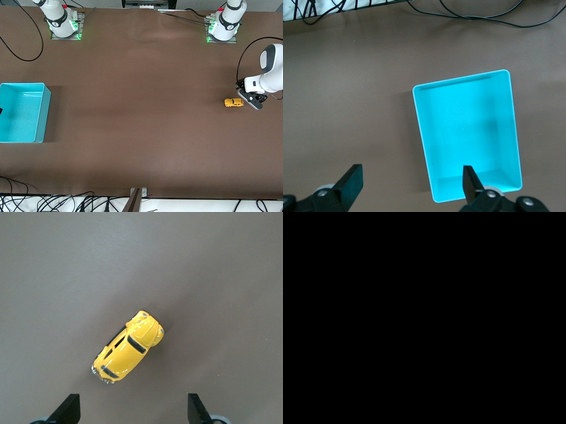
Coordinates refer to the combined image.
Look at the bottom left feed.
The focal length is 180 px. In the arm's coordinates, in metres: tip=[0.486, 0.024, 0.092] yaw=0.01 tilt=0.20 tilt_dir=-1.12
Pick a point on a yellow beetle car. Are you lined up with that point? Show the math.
Yellow beetle car: pixel (128, 348)
Where the gripper would land: (132, 363)
Gap right in the picture ≈ -0.006 m
Gap up in the picture ≈ 0.021 m
Picture right, in the arm's axes = (cos(yaw), sin(yaw)) = (cos(0.01), sin(0.01)) = (1.000, 0.010)
Picture up, in the arm's axes = (-sin(yaw), cos(yaw)) = (-0.010, 1.000)
Move = gap right × picture right + gap up × picture up = -0.006 × (1.000, 0.010) + 0.021 × (-0.010, 1.000) = (-0.006, 0.021) m
Goal = tip + move = (0.486, 0.024) + (-0.006, 0.021) = (0.480, 0.045) m
Length of the move = √((-0.006)² + 0.021²) = 0.022 m
Lined up (within 0.02 m)? 0.022 ≥ 0.02, so no
